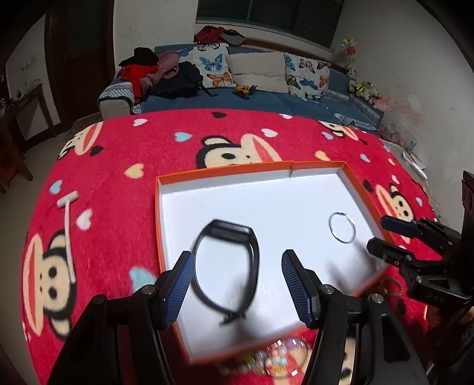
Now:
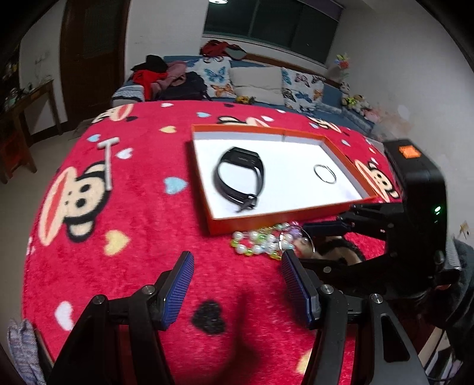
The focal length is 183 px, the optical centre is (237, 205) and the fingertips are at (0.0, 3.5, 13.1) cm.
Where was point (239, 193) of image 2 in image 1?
[221, 308]
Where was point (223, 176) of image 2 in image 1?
[200, 275]
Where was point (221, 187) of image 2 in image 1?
[197, 292]
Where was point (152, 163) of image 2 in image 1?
[113, 239]
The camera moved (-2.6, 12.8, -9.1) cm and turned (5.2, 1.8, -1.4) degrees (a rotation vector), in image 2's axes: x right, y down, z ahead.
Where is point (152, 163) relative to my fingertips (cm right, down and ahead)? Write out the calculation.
Match in image 1: (113, 239)
Lens distortion: too large to triangulate
Depth by eye ≈ 27.5 cm
Right of the camera ≈ -14.1 cm
Down from the camera ≈ -7.0 cm
Offset = (right, down, depth) - fingertips = (-14.1, -7.0, 27.5) - (0.0, 3.5, 13.1) = (-14.1, -10.5, 14.4) cm
Is that point where the fingertips would close? no
